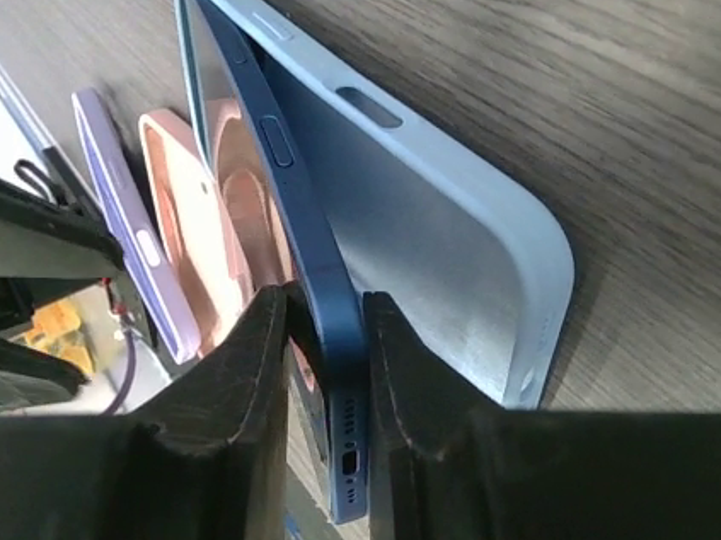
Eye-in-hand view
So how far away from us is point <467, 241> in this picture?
136 mm
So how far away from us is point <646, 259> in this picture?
112 mm
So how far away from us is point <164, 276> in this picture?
323 mm
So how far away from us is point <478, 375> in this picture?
158 mm
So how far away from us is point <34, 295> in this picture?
479 mm
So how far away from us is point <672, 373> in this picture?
119 mm
